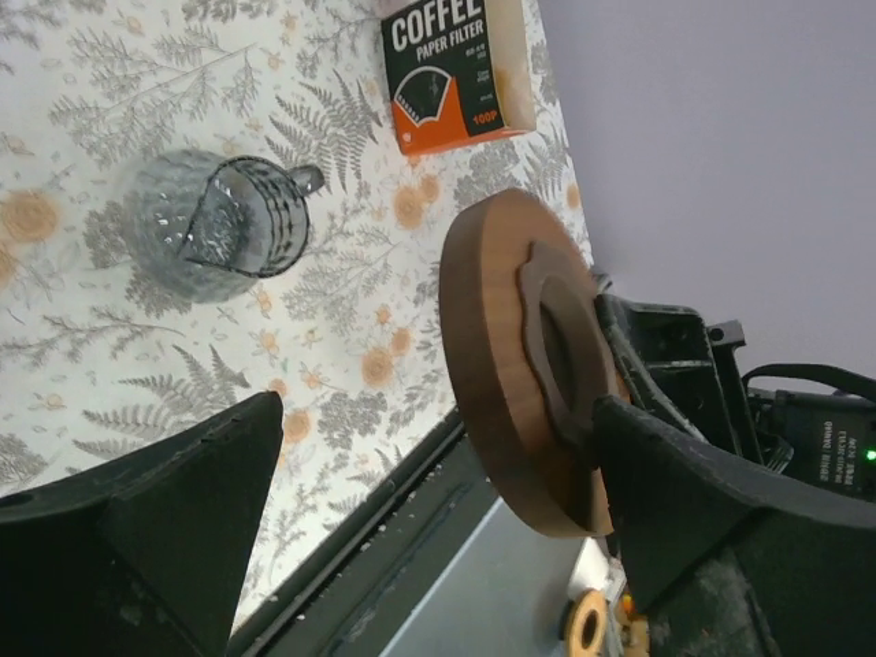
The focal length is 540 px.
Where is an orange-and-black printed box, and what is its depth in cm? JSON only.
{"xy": [457, 60], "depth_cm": 47.9}
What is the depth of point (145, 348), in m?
0.379
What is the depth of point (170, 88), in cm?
38.3
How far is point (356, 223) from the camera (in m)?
0.518
